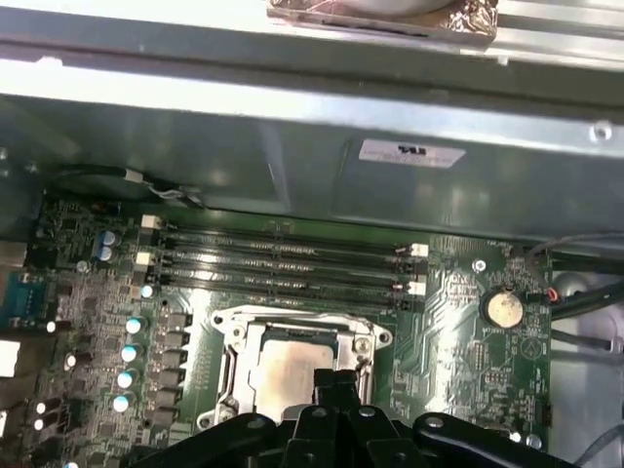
[INFO] depth at the point at (522, 208) (cm): 16.6
[INFO] depth at the point at (546, 80) (cm): 7.9
[INFO] depth at the point at (39, 370) (cm): 21.2
[INFO] depth at the point at (220, 317) (cm): 22.0
[INFO] depth at the point at (103, 50) (cm): 8.0
[INFO] depth at the point at (23, 378) (cm): 20.2
[INFO] distance from camera to the point at (407, 286) (cm): 21.1
